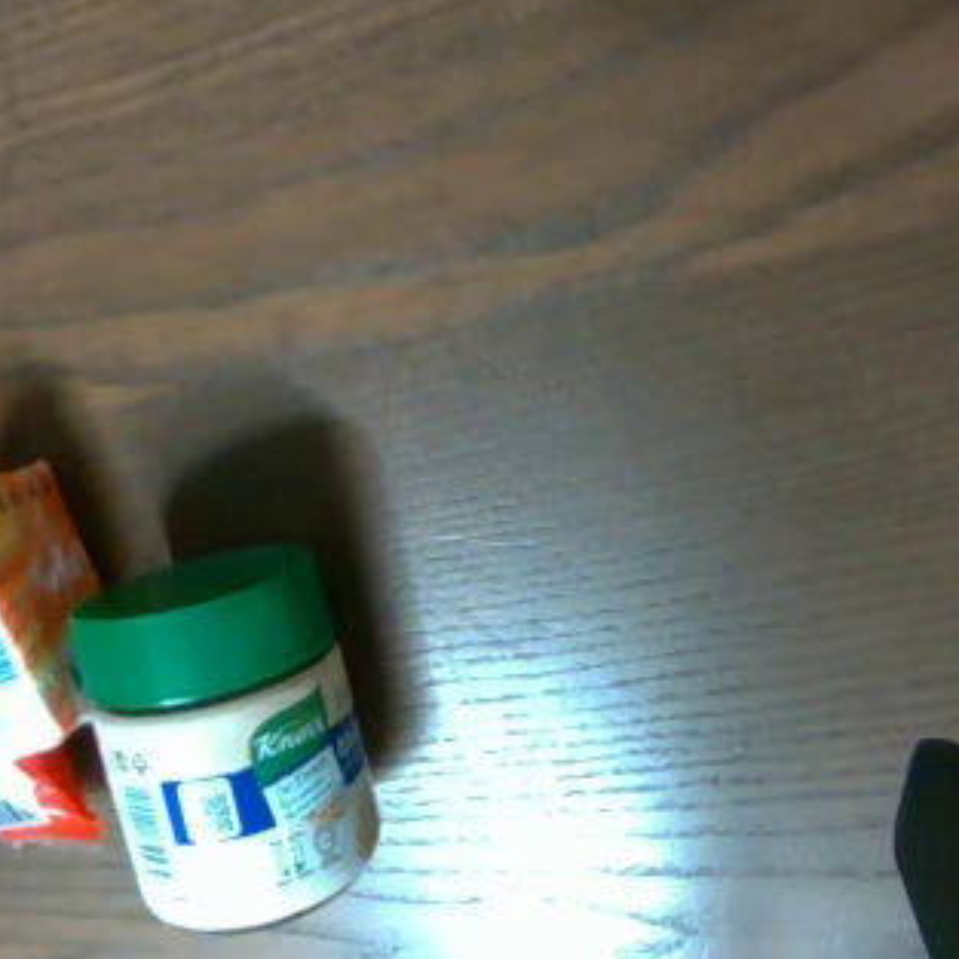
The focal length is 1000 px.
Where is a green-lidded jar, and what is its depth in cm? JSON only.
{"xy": [206, 644], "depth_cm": 23.2}
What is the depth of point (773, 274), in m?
0.24
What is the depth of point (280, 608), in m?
0.24
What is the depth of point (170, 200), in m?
0.28
